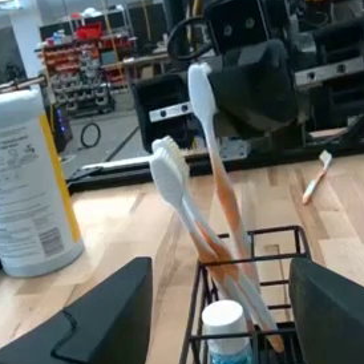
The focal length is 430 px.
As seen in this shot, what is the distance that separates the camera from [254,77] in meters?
0.279

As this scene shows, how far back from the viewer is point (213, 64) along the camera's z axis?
0.944 feet

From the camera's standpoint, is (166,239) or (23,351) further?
(166,239)

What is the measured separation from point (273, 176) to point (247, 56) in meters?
0.394

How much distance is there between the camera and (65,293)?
0.466 meters

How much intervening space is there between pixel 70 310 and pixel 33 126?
0.434 metres

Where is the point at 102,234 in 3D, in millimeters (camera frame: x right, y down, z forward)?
(-106, 71, 577)

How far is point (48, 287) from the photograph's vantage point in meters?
0.485

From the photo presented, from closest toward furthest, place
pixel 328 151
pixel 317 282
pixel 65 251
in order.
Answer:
1. pixel 317 282
2. pixel 65 251
3. pixel 328 151

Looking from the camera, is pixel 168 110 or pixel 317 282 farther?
pixel 168 110

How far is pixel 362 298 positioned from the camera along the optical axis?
0.080 metres

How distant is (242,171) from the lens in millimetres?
697

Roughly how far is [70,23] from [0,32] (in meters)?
0.724

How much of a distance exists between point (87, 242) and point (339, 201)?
0.332 m

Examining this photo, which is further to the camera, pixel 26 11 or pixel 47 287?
pixel 26 11

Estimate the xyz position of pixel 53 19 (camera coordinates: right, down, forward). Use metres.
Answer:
(-1.300, -1.644, 4.403)

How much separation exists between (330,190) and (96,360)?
0.557 meters

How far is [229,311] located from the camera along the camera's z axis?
9.42 inches

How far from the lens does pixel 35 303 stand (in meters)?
0.458

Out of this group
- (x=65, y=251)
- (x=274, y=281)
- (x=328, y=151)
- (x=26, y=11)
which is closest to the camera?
(x=274, y=281)

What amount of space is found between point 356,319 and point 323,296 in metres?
0.013

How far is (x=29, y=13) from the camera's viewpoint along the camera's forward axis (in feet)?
14.351

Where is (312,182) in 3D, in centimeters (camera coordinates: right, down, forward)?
(18.2, 0.1, 59.8)
